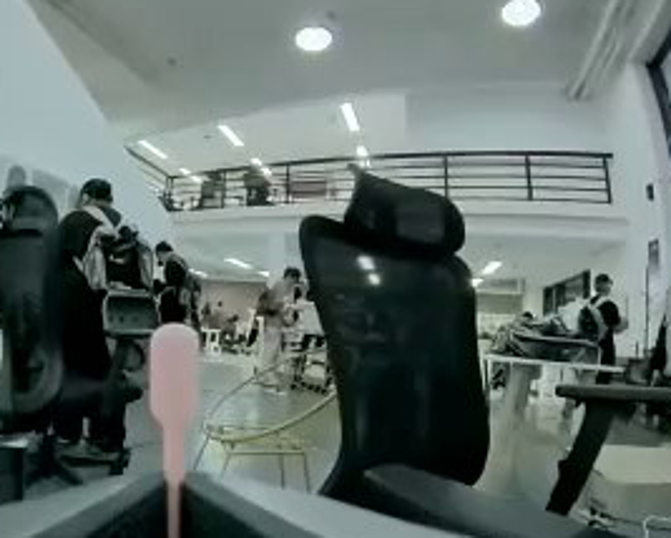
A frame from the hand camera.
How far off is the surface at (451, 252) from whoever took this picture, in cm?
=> Depth: 93.3 centimeters.
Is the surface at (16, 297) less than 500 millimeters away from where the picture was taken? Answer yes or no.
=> No
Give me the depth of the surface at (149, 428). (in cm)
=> Its depth is about 211.5 centimeters.
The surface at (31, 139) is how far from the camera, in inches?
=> Close to 86.8 inches.
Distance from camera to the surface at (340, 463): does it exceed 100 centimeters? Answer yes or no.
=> No
